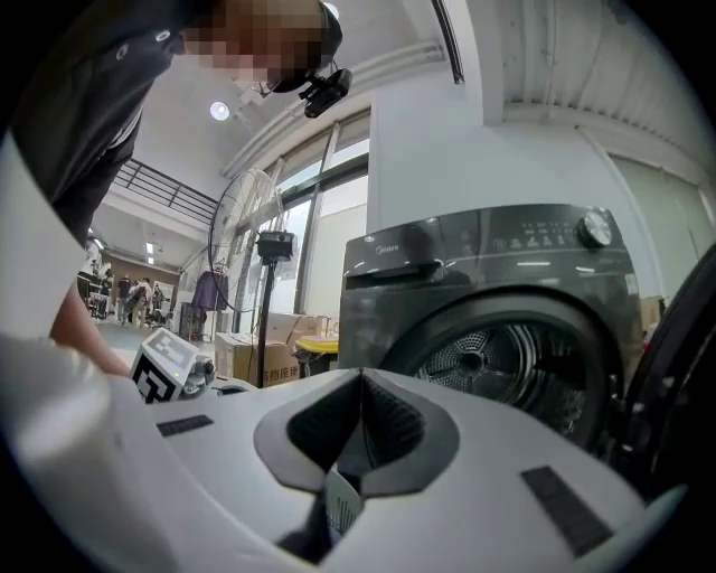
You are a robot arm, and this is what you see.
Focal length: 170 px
Compute the norm of the vector from the surface at (305,328) to the surface at (474,276). [metres] Digits only. 1.24
What is the depth value of the surface at (331,204), in metres? Digits only. 2.04
Using depth, how far is the surface at (225,166) from the surface at (250,241), in metres? Digits only. 2.75
Check if the surface at (305,328) is closer to camera than the surface at (256,159). yes
What's the camera's distance to the surface at (225,166), in metres? Digits only. 3.17
How much distance separates the camera from the surface at (250,241), in metres? Digits only. 2.83
Which object has the greater depth, the surface at (474,276) or the surface at (304,316)? surface at (304,316)
Compute the norm of the vector from the surface at (304,316) to the surface at (331,204). [metres] Digits only. 1.50
